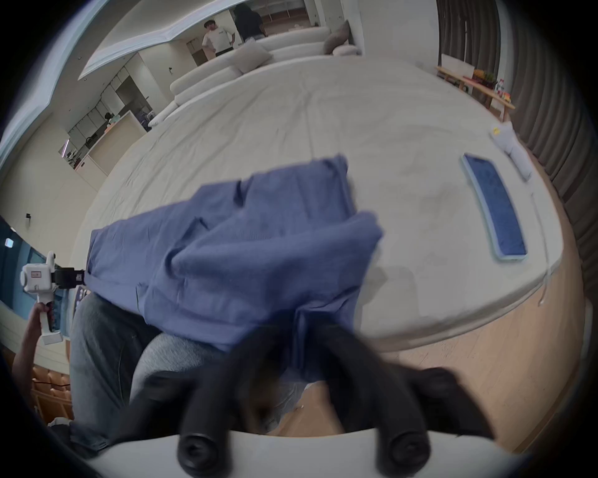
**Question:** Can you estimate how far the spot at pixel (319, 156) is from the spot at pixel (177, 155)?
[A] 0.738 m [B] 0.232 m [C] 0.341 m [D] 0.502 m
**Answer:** [C] 0.341 m

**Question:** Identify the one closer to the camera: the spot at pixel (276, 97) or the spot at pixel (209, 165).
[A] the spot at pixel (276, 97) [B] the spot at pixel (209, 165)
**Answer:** [B] the spot at pixel (209, 165)

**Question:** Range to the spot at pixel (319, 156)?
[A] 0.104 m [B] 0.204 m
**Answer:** [B] 0.204 m

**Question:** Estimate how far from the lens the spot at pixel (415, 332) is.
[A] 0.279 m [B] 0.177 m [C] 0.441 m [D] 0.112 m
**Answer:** [D] 0.112 m

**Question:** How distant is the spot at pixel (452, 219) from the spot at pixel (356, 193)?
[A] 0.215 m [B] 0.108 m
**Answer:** [B] 0.108 m

